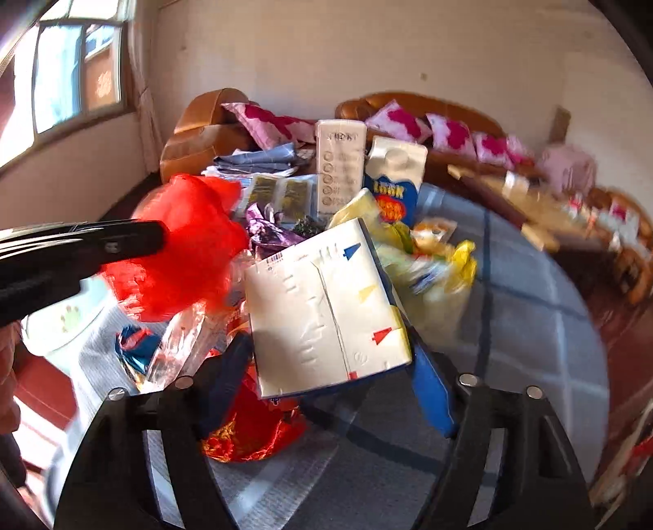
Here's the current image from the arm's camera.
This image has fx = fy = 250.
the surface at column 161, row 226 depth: 11.4cm
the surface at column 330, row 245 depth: 11.9cm
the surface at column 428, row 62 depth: 187.0cm
